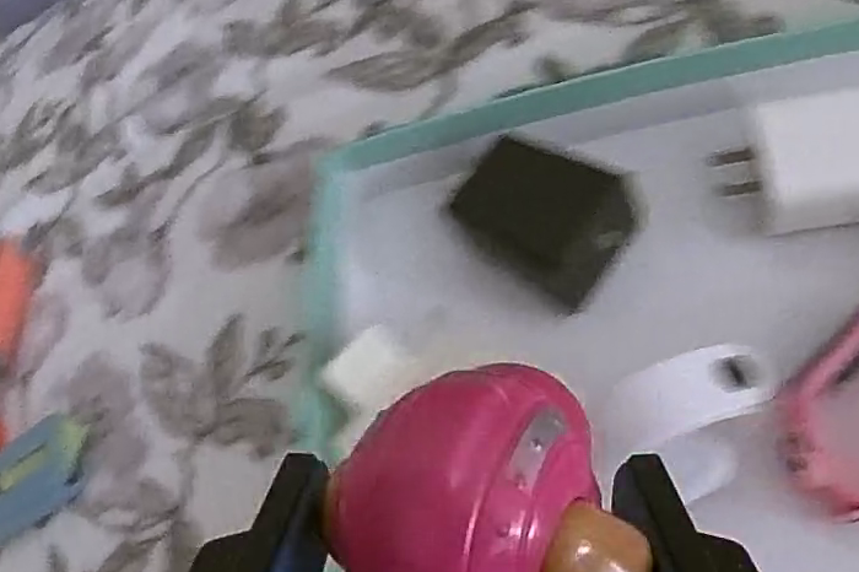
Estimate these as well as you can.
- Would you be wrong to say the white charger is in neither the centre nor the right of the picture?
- yes
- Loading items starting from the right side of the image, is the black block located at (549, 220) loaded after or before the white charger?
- after
